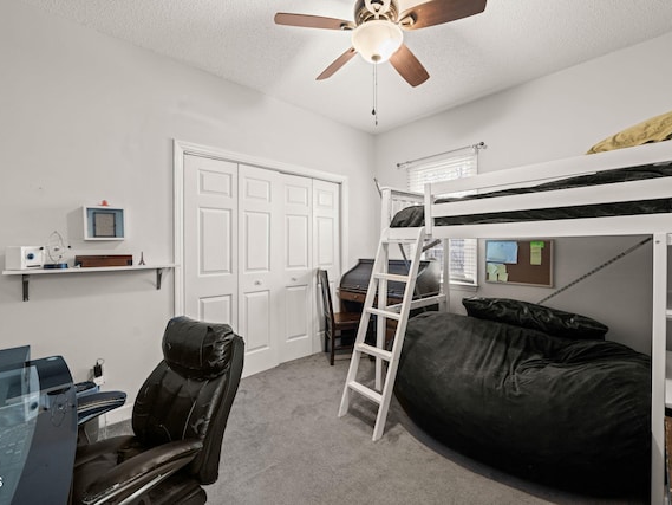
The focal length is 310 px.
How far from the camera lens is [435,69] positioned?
107 inches

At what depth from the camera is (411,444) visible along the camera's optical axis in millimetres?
2029

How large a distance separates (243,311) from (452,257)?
92.2 inches

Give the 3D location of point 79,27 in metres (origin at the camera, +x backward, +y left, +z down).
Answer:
(-2.22, 1.79, -1.57)

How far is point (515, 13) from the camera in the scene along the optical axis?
2054 millimetres

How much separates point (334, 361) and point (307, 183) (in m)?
2.03

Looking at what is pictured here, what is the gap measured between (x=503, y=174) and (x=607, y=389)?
1261 millimetres

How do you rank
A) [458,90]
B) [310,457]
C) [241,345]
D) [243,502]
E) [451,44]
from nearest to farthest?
[241,345] → [243,502] → [310,457] → [451,44] → [458,90]

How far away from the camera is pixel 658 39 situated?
2.30 m

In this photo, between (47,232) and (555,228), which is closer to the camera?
(555,228)

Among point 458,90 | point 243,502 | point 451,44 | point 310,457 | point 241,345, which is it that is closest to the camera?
point 241,345

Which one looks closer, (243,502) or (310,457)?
(243,502)

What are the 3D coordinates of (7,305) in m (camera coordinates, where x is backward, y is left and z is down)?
(-1.97, 2.03, 0.33)

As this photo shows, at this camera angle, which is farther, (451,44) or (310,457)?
(451,44)

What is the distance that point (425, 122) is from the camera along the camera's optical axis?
12.3 ft

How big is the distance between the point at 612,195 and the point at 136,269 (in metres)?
3.00

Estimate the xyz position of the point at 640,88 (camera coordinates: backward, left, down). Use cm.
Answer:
(-238, -236, -127)

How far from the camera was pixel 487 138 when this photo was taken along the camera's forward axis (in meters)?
3.22

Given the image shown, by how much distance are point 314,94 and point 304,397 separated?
114 inches

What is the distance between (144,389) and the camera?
4.83 feet

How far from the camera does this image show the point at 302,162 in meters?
3.56

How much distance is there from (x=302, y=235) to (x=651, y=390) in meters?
3.00

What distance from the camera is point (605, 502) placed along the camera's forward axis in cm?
154
